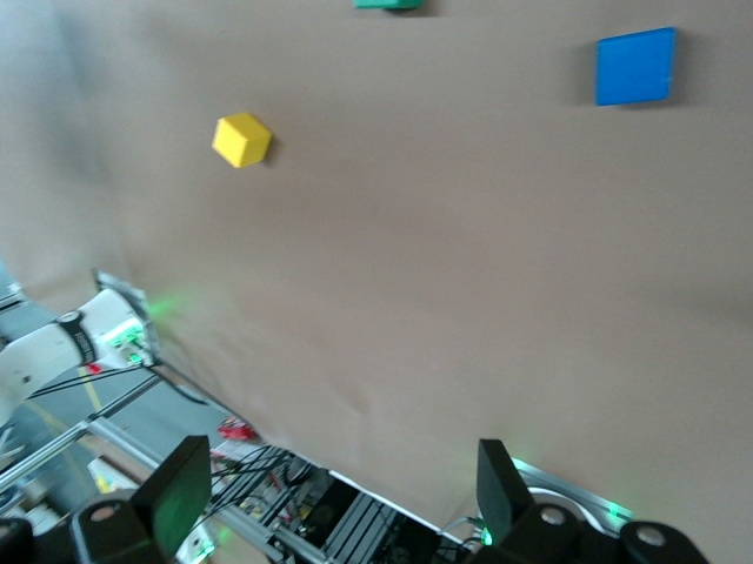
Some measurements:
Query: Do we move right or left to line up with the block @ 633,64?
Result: right
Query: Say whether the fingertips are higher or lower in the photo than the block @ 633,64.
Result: lower
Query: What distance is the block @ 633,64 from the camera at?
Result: about 0.353 metres
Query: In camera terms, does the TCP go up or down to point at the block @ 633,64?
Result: up
